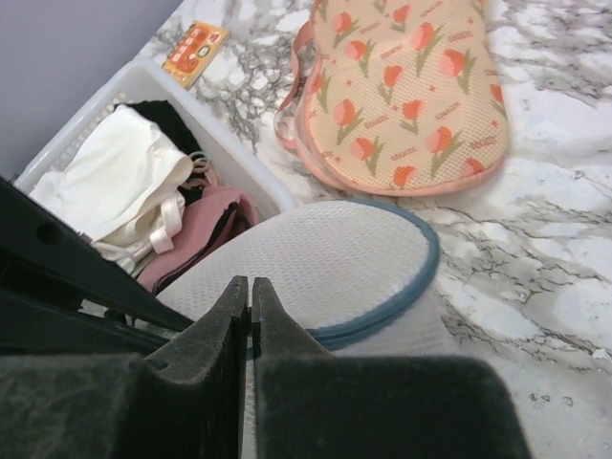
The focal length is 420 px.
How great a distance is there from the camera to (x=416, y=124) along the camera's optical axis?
0.39 meters

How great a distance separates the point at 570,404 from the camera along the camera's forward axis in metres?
0.28

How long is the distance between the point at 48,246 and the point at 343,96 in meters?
0.34

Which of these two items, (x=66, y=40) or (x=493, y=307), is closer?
(x=493, y=307)

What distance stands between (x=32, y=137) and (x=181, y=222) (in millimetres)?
467

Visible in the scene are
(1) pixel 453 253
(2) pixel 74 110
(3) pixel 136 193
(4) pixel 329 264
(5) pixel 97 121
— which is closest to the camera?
(4) pixel 329 264

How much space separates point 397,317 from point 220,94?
0.45 meters

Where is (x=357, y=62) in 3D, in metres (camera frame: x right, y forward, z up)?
(0.051, 0.425, 0.169)

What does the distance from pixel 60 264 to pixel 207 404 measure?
12.0cm

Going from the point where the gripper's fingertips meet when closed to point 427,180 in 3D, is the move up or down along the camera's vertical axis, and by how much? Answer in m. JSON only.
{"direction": "up", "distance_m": 0.059}

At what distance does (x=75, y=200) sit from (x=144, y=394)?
1.490 ft

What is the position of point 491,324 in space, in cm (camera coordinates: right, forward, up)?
(13.4, 31.4, -7.0)

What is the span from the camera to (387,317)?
0.572 ft

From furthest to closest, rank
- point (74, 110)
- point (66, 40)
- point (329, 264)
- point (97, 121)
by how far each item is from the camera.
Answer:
point (74, 110), point (66, 40), point (97, 121), point (329, 264)

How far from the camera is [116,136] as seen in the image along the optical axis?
0.43 meters

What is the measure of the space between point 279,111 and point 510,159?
0.25 metres

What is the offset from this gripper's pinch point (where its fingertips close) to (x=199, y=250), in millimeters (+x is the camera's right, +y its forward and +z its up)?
(-67, 183, 3)

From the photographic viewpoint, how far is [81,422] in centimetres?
2.9

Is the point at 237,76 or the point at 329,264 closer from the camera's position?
the point at 329,264

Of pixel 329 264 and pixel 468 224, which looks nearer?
pixel 329 264

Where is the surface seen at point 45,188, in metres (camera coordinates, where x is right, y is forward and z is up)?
(-0.302, 0.454, 0.047)

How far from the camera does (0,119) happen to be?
2.047ft

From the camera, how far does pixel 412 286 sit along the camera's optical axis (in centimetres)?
17.9

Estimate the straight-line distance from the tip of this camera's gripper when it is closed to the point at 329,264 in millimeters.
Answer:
56

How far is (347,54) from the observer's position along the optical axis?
0.43 metres

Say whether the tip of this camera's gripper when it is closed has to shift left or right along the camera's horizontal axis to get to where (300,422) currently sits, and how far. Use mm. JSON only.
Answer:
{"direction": "right", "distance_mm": 20}

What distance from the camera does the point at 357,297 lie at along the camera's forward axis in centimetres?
17.7
